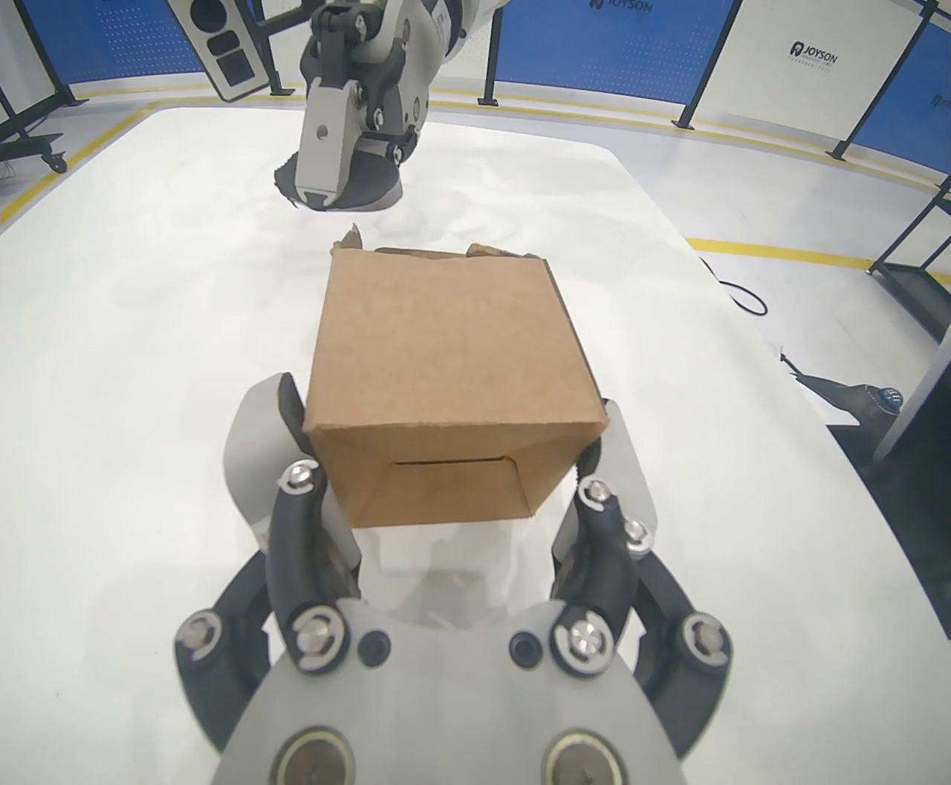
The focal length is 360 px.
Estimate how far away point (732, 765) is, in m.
0.11
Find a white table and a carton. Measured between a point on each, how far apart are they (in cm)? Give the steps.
White table: at (134, 296), depth ~ 21.6 cm
Carton: at (440, 350), depth ~ 10.1 cm
Gap in the image plane ~ 20.7 cm
Depth gap = 21.6 - 10.1 = 11.5 cm
Distance = sqrt(gap in the image plane**2 + depth gap**2) = sqrt(20.7**2 + 11.5**2) = 23.7 cm
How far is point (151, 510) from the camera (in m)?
0.14
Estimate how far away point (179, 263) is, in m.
0.24
